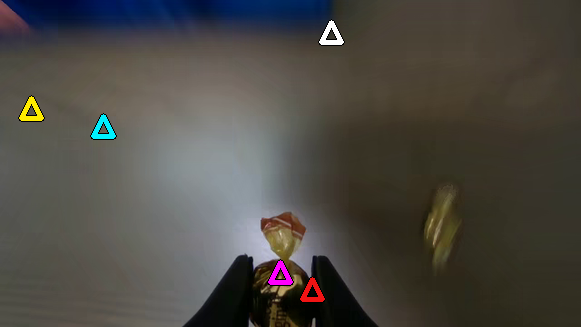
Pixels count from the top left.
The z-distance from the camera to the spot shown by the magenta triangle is 88 mm.
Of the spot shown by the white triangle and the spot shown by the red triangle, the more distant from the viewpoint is the spot shown by the white triangle.
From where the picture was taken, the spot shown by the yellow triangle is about 227 mm away.
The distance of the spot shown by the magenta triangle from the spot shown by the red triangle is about 11 mm.
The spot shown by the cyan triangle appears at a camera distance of 225 mm.
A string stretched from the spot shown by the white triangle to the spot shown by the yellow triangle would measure 236 mm.
